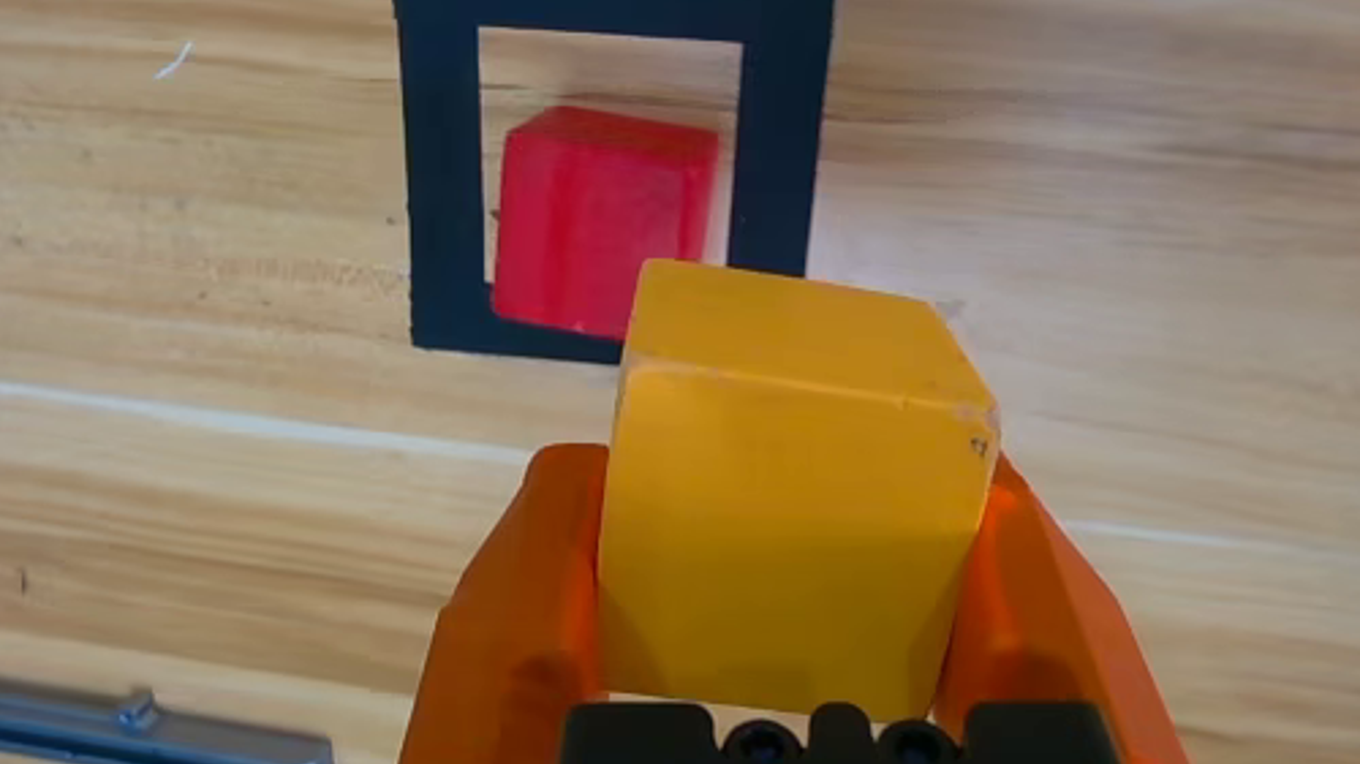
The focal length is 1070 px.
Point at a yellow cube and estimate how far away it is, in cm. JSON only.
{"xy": [806, 422], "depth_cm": 11.5}
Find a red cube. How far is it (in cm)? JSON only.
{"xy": [605, 191], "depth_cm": 21.6}
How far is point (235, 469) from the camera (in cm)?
30.9
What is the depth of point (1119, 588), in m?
0.282
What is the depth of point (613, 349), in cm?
27.6
